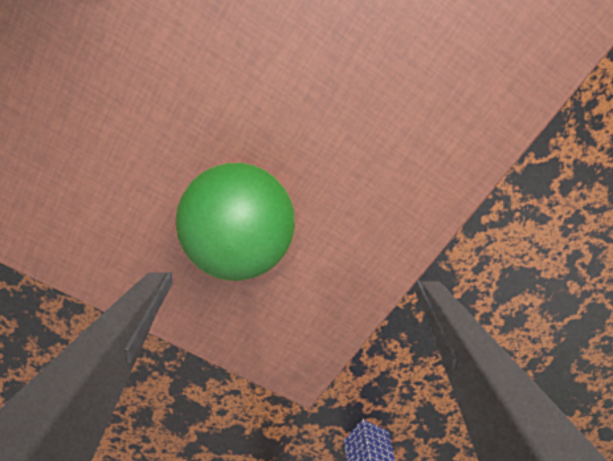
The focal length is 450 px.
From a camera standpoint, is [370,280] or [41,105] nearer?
[41,105]

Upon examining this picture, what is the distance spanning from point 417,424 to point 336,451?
10.64 inches

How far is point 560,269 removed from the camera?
3.943 ft

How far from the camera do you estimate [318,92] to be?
26.1cm

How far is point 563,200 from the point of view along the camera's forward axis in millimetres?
1123

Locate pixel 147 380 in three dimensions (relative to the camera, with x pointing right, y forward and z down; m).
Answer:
(-0.465, 1.322, 0.439)

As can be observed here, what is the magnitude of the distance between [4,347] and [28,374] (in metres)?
0.105

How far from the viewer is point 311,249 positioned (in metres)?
0.302

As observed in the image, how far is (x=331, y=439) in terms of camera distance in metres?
1.431

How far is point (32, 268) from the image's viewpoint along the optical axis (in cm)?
30.3

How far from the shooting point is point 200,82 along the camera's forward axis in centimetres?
25.8

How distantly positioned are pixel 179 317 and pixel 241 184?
0.138 m

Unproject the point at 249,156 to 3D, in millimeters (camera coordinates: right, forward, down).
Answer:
(-35, 276, -45)

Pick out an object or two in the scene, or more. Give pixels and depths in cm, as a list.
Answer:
- ball [235, 221]: 22.4 cm

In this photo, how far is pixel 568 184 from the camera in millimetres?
1107

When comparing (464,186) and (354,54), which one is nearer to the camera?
(354,54)
